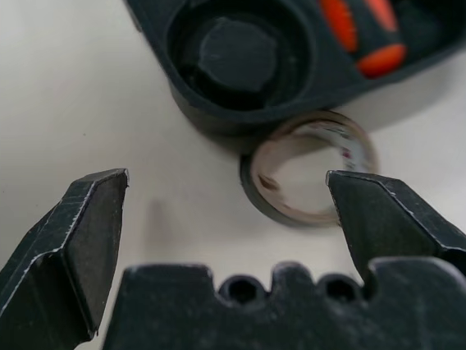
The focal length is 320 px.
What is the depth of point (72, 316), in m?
0.065
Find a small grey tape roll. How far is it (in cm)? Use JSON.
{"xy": [330, 126], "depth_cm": 13.1}
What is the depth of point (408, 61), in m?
0.132
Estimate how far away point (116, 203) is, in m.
0.094
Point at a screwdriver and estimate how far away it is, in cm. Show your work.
Pixel: (355, 5)
Endpoints: (334, 32), (391, 7)
Size in the image = sqrt((391 - 334)**2 + (32 - 7)**2) = 62 px
Physical size ~ 2.6 cm
Distance = focal length * physical size / size in the image = 320 * 2.6 / 62 = 13.4 cm
